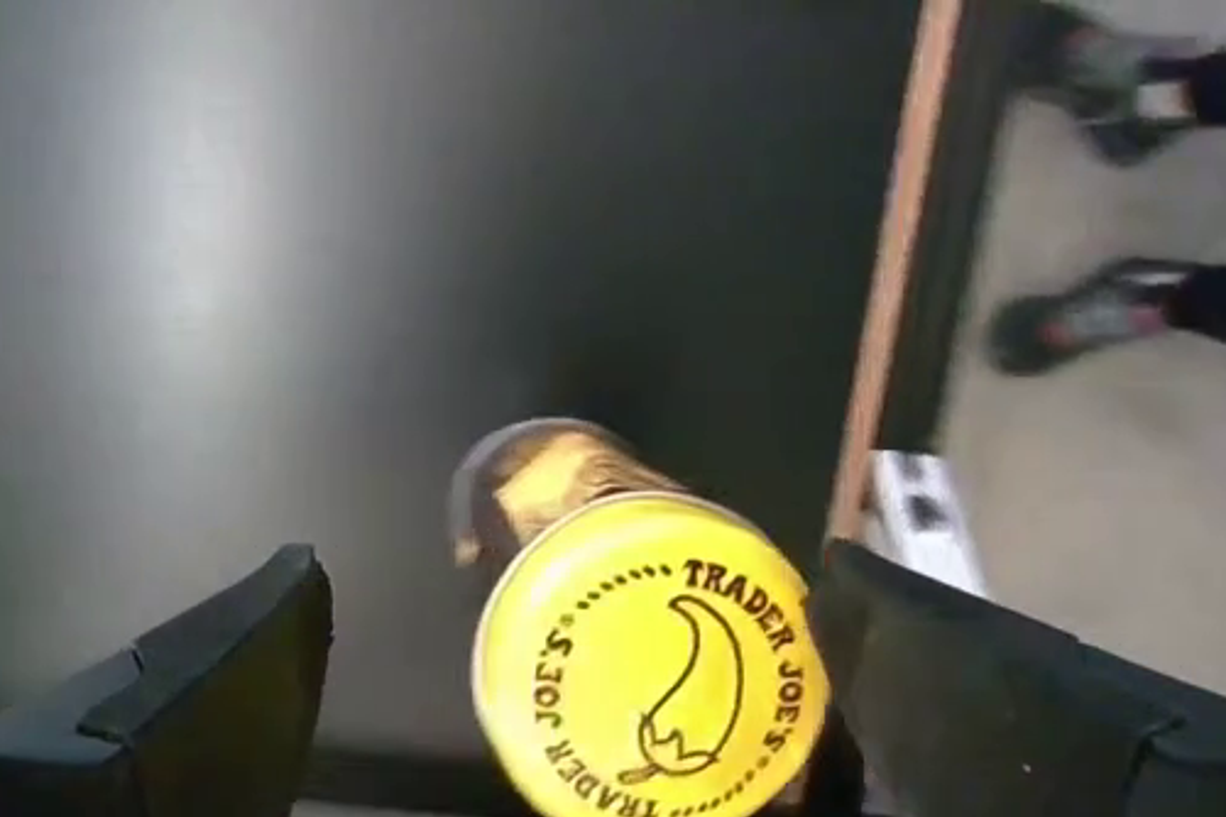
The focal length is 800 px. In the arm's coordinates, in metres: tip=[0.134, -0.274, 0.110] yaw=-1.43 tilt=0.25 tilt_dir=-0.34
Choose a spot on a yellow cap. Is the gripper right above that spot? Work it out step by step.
Yellow cap: pixel (688, 698)
Where the gripper would land: (572, 587)
Offset right in the picture ≈ 0.014 m
Offset up in the picture ≈ -0.013 m
Picture right, in the arm's axes = (cos(yaw), sin(yaw)) = (cos(-1.43), sin(-1.43)) = (0.140, -0.990)
Picture up, in the arm's axes = (-sin(yaw), cos(yaw)) = (0.990, 0.140)
Move = offset right × picture right + offset up × picture up = 0.014 × (0.140, -0.990) + (-0.013) × (0.990, 0.140) = (-0.011, -0.016) m
Target = tip + move = (0.134, -0.274) + (-0.011, -0.016) = (0.123, -0.290) m
Length of the move = √((-0.011)² + (-0.016)²) = 0.019 m
Lined up (within 0.02 m)? 0.019 < 0.02, so yes
